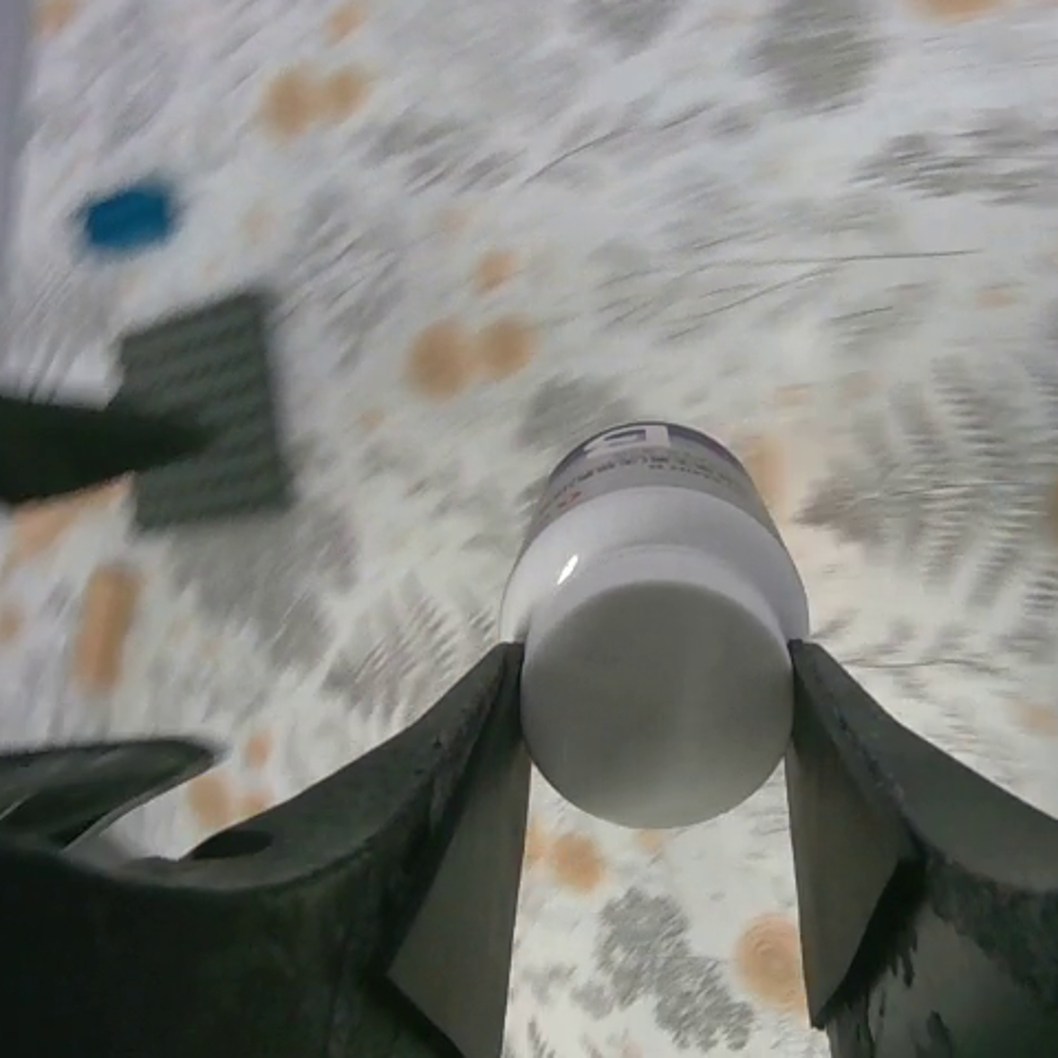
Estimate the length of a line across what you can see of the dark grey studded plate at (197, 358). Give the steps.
True size ≈ 12.0 cm
Opposite edges: (185, 314), (214, 517)
Apparent size = √((214 - 185)² + (517 - 314)²) = 205 px
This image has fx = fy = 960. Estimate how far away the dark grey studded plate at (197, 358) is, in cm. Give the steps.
Distance = focal length · true size / apparent size = 960 · 12.0 / 205 = 56.2 cm
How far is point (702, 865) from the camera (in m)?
0.426
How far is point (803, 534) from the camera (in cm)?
40.1
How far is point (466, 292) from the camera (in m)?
0.474
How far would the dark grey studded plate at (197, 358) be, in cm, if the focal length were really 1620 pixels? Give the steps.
Distance = focal length · true size / apparent size = 1620 · 12.0 / 205 = 94.8 cm
